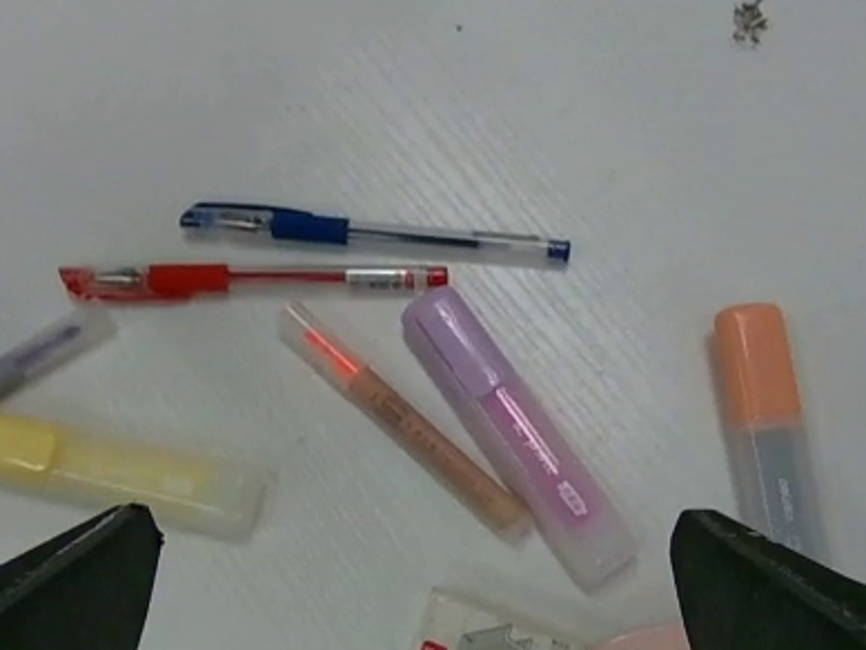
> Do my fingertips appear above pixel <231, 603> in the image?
yes
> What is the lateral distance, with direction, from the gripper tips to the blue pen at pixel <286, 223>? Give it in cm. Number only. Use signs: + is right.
-4.8
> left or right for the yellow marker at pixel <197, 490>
left
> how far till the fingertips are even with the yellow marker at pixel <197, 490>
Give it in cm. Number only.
9.9
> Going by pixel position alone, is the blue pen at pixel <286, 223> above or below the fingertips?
above
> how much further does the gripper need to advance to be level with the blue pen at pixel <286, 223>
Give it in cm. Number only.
18.7
